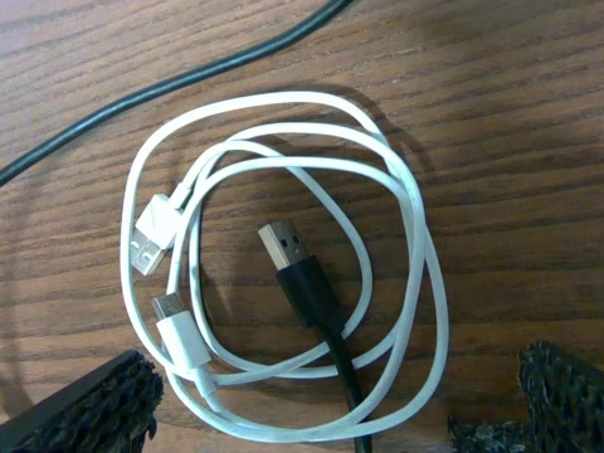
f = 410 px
Operator: Give the range difference of the spot at (10,243) relative to the spot at (266,412). Give it in centimetres.
Robot: approximately 5.2 centimeters
Operator: Estimate depth: the spot at (33,125). Give it in centimetres.
Robot: approximately 18.0 centimeters
Operator: How big is the depth gap between the spot at (130,142) and the spot at (246,339) (centimetres)?
Robot: approximately 2.9 centimeters
Operator: What's the depth to the spot at (154,137) (centimetres)?
Robot: approximately 14.7 centimeters
Operator: From this vantage point, how far off is the spot at (374,193) (centimetres)?
Robot: approximately 12.0 centimeters
Operator: Measure the straight-line distance from the spot at (374,193) to the spot at (154,137). Give it in centimetres.
Robot: approximately 8.1 centimeters
